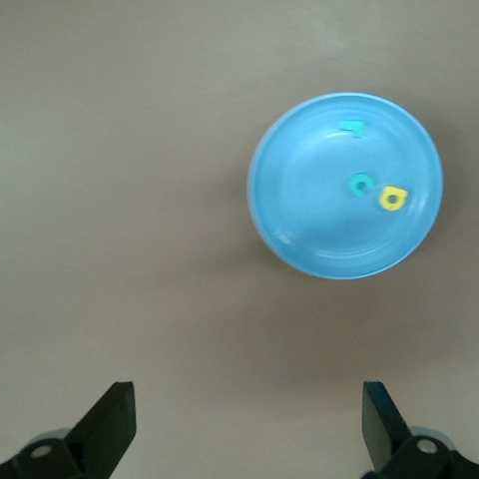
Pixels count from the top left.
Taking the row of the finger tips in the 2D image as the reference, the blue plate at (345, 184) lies above it.
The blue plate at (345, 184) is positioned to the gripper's right.
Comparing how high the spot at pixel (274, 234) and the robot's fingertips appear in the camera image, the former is higher.
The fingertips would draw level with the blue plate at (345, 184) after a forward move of 26.0 centimeters.
